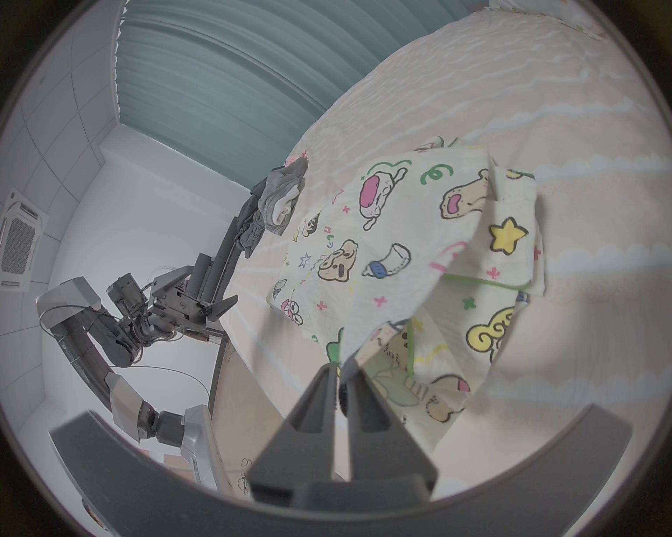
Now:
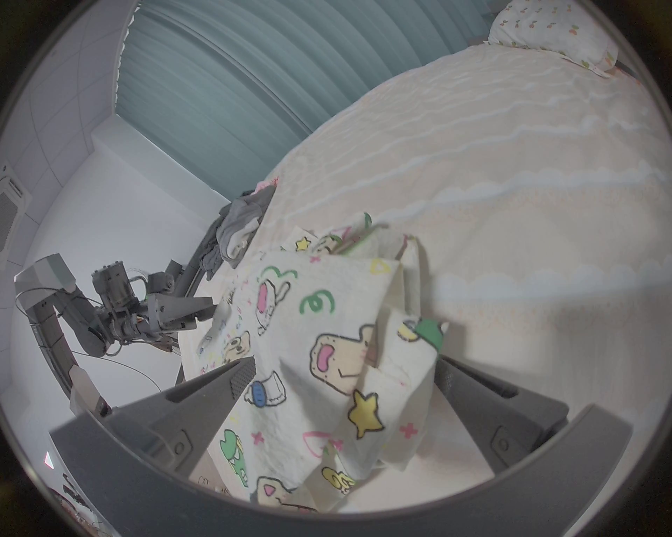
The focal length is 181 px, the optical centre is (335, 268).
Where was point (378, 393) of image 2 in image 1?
[511, 216]
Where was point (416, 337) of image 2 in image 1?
[520, 175]
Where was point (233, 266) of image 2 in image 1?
[279, 233]
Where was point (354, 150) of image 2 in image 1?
[392, 108]
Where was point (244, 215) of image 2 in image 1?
[283, 185]
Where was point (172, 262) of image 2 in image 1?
[201, 255]
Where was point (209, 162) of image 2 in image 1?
[224, 154]
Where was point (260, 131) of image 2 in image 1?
[273, 115]
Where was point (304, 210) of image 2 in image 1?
[356, 162]
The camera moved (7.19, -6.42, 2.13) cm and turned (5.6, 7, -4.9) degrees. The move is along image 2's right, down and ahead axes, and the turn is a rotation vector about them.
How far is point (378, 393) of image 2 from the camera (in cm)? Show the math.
Match in image 1: (511, 216)
Lens distortion: too large to triangulate
Depth ≈ 6.3 cm
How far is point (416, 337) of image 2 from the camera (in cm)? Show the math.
Match in image 1: (520, 175)
Lens distortion: too large to triangulate
Depth ≈ 6.5 cm
